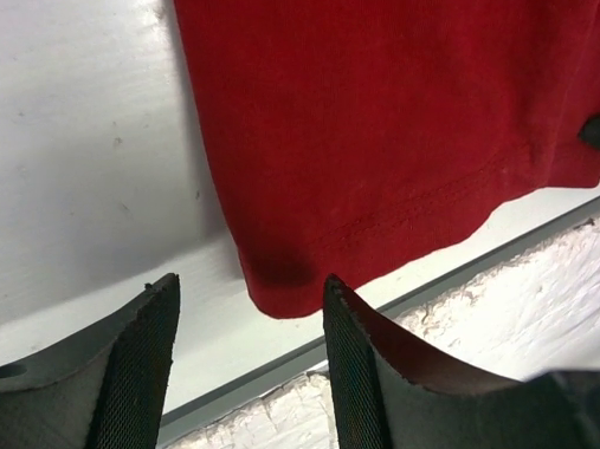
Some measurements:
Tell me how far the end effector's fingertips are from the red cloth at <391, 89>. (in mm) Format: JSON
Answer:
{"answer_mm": 84}
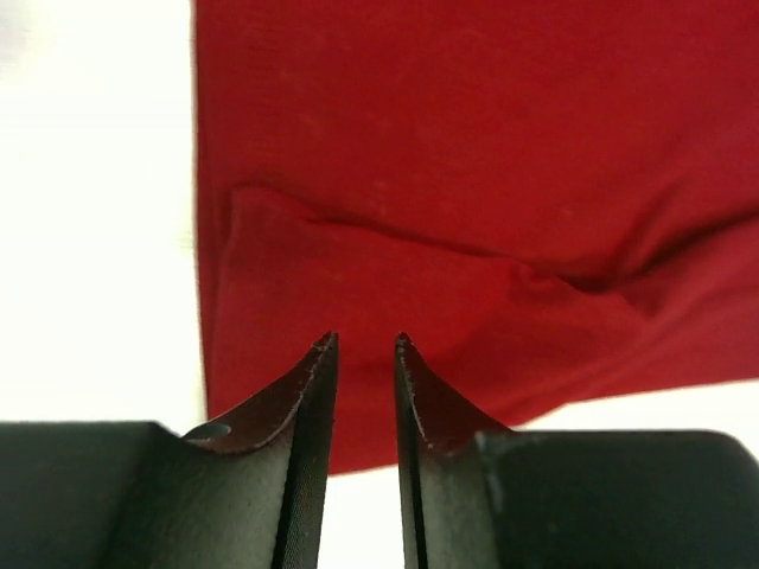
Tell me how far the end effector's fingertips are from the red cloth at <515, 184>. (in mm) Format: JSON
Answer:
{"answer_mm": 112}
